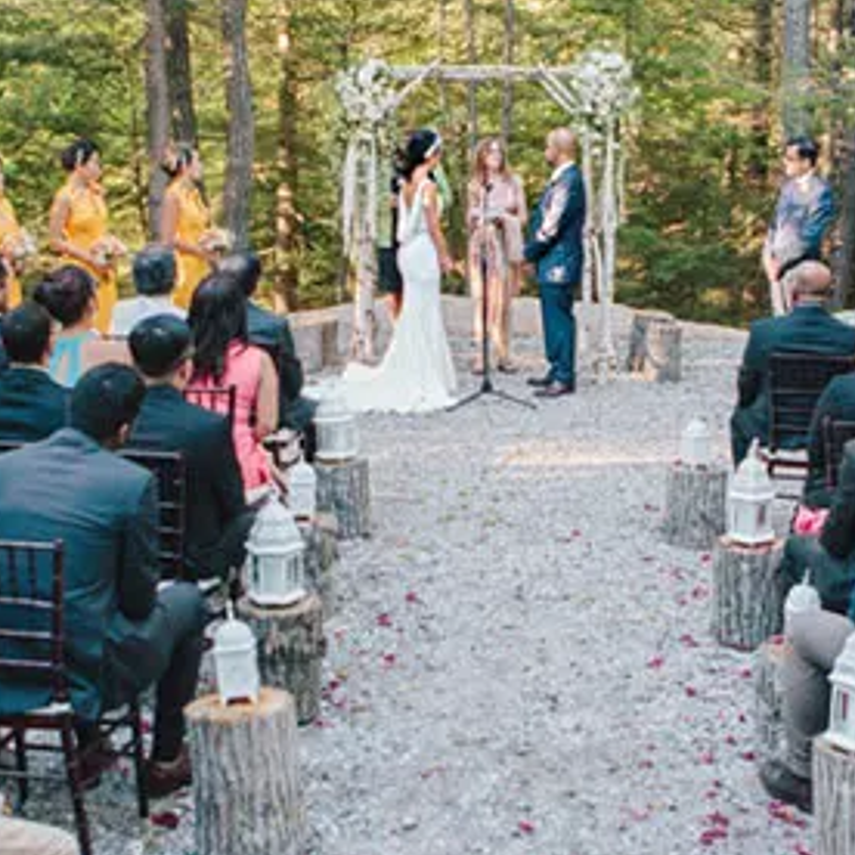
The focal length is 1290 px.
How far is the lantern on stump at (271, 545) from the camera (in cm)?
441.0
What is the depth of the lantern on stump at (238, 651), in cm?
362.9
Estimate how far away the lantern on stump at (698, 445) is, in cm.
675.0
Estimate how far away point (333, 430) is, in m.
6.875
